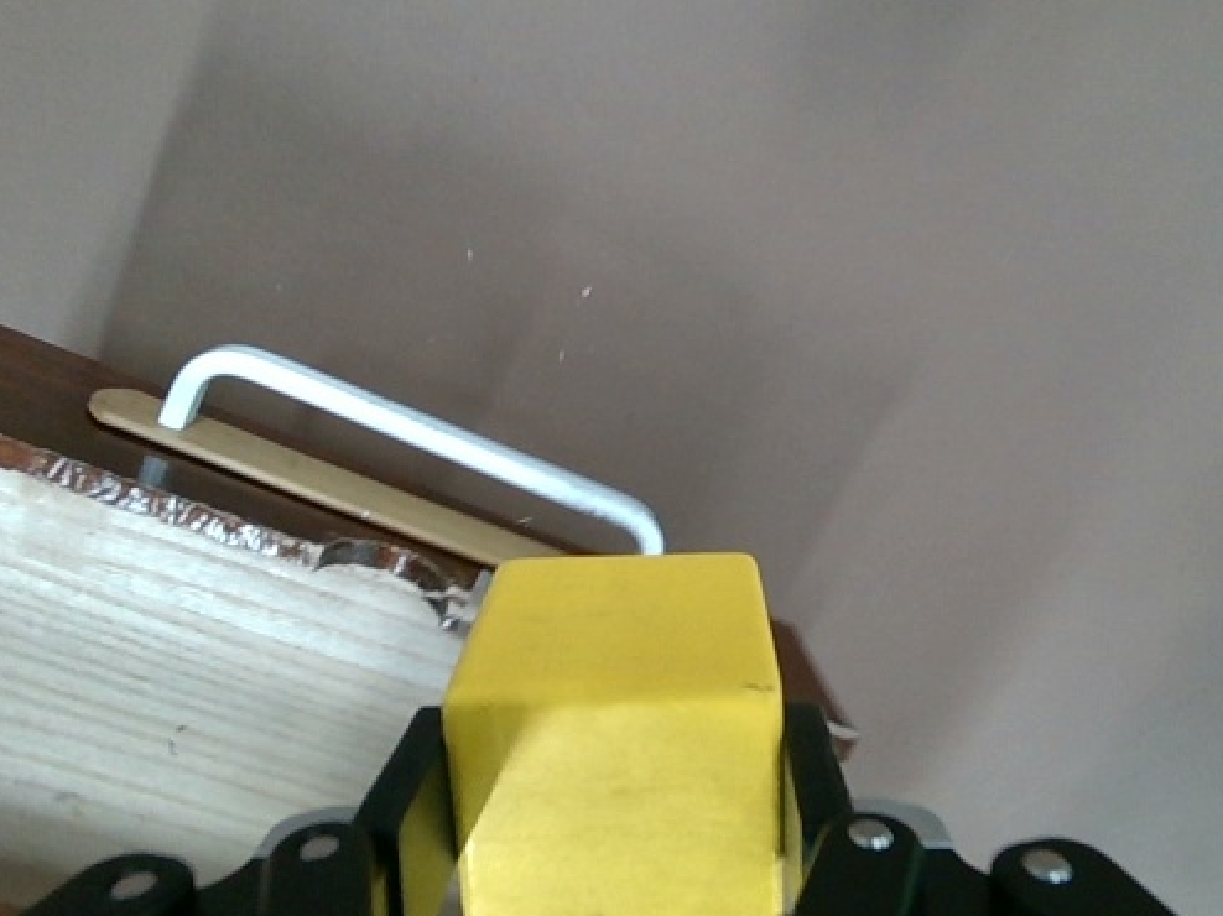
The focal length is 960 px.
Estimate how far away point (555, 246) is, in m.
0.44
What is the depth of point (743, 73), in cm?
42.3
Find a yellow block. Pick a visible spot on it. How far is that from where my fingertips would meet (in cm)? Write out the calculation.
Where the fingertips would meet: pixel (618, 751), depth ≈ 16.4 cm
Yellow block: pixel (615, 756), depth ≈ 13.8 cm
Ahead = object depth - fingertip depth = 13.8 - 16.4 = -2.6 cm
Right of the fingertips ≈ 0.1 cm
Down from the fingertips ≈ -0.9 cm
Straight-line distance = sqrt(ahead^2 + right^2 + down^2) = sqrt((-2.6)^2 + 0.1^2 + (-0.9)^2) = 2.8 cm
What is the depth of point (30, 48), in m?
0.39
